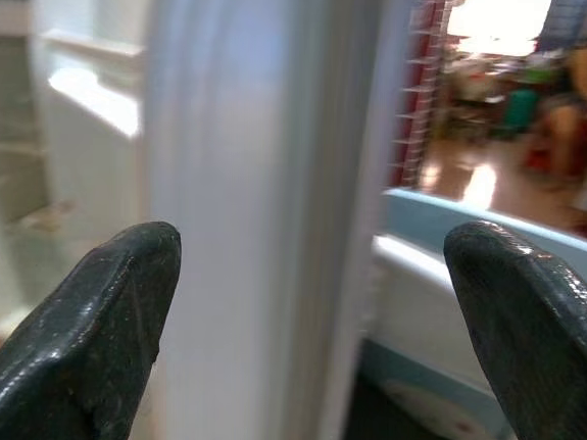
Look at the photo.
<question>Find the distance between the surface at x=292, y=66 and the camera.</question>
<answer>~18.2 centimetres</answer>
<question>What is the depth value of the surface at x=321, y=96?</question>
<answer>~19.1 centimetres</answer>
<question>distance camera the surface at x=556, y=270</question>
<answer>~7.1 centimetres</answer>
